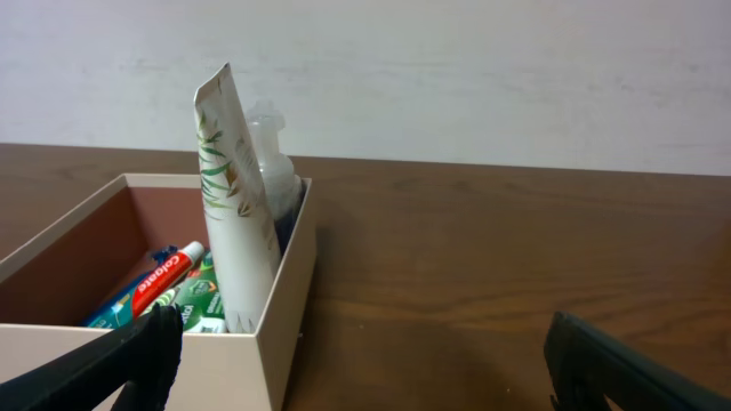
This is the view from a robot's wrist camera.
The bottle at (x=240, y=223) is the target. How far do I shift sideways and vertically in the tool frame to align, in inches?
3 left, 1 down

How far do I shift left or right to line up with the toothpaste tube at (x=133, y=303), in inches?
8 left

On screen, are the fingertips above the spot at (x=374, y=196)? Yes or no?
no

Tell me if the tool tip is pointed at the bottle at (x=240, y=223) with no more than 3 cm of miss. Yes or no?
no

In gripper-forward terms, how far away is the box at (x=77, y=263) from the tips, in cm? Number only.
19

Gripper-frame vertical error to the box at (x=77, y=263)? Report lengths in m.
0.10 down

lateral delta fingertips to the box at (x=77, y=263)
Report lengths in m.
0.24 left

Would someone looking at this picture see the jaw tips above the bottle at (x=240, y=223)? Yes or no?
no

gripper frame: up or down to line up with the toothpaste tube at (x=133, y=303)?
down

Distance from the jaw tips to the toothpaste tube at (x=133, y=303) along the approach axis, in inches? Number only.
7

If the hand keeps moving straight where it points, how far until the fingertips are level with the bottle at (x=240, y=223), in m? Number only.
0.11

